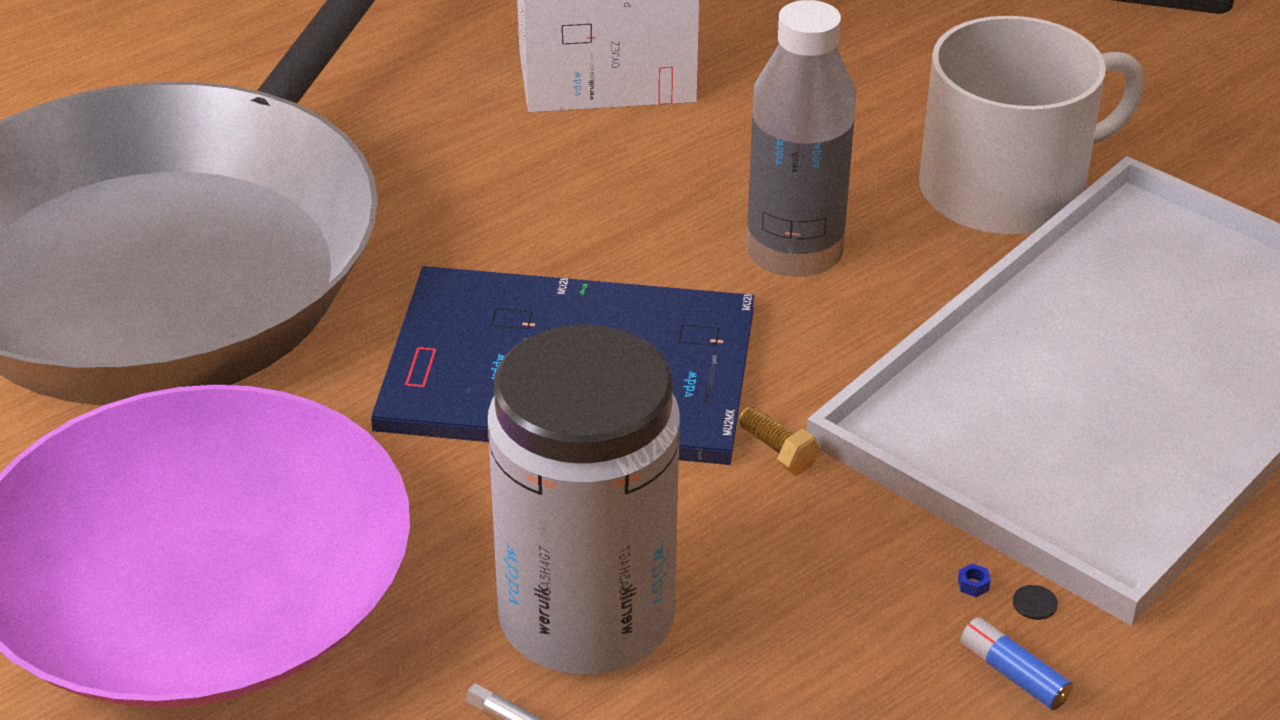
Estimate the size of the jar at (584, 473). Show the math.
Actual size ≈ 14.9 cm
Opposite edges: (584, 325), (584, 673)
Size in pixels = 673 − 325 = 348 px
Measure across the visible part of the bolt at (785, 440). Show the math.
Actual size ≈ 4.2 cm
Opposite edges: (750, 406), (812, 465)
Size in pixels = √((812 − 750)² + (465 − 406)²) = 86 px
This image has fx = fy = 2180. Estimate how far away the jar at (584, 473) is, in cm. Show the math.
Distance = focal length × actual size / size in pixels = 2180 × 14.9 / 348 = 93.3 cm
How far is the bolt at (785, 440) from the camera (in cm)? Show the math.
Distance = focal length × actual size / size in pixels = 2180 × 4.2 / 86 = 106.5 cm
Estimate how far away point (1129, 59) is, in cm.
117.0
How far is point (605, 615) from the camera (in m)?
0.90
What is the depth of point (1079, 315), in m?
1.11
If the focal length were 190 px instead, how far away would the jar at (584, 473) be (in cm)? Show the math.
Distance = focal length × actual size / size in pixels = 190 × 14.9 / 348 = 8.1 cm
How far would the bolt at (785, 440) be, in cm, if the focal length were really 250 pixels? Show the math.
Distance = focal length × actual size / size in pixels = 250 × 4.2 / 86 = 12.2 cm
